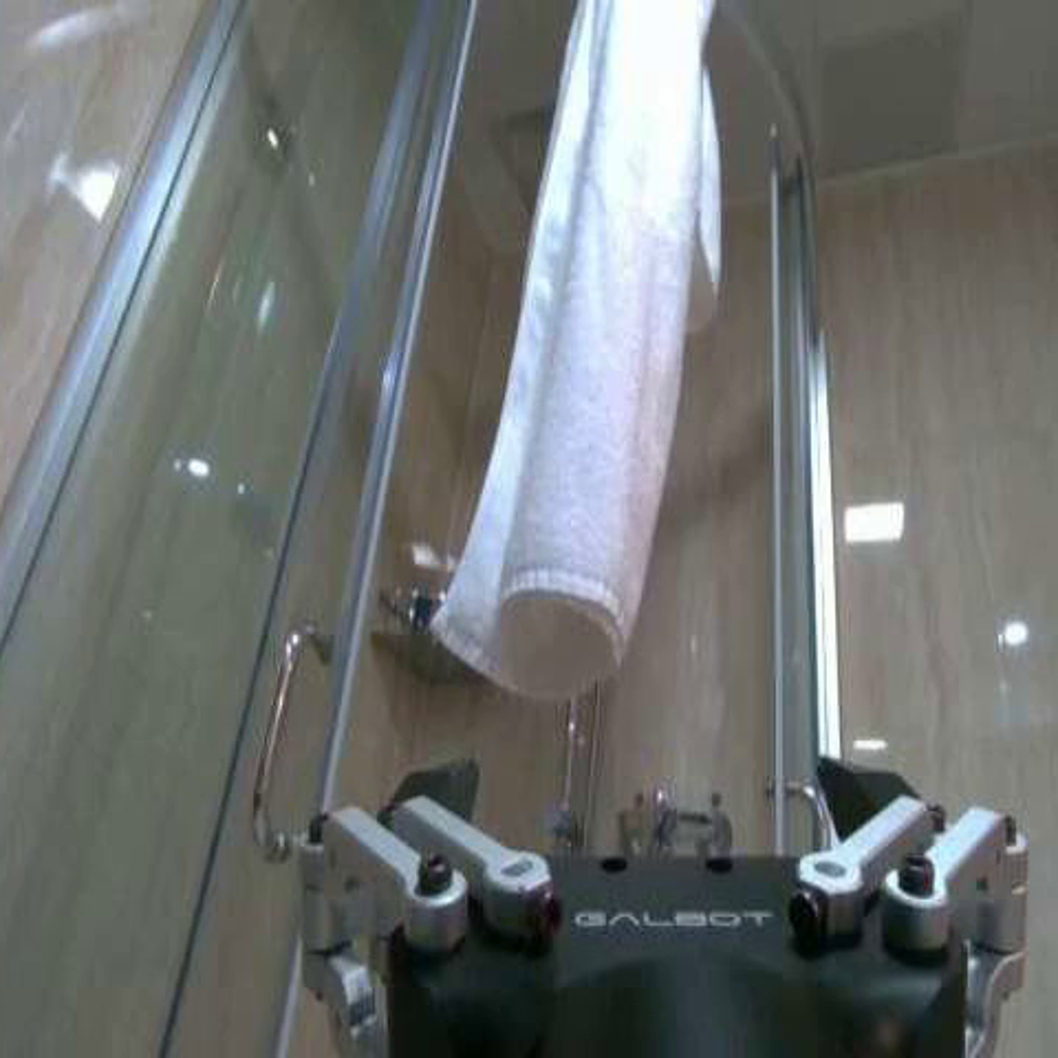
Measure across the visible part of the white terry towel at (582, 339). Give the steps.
Real size ~ 16.2 cm
Edge pixels: (518, 324), (679, 362)
Apparent size = sqrt((679 - 518)**2 + (362 - 324)**2) = 165 px
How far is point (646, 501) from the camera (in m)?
0.581
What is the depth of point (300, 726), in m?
0.617
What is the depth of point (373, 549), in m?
0.681
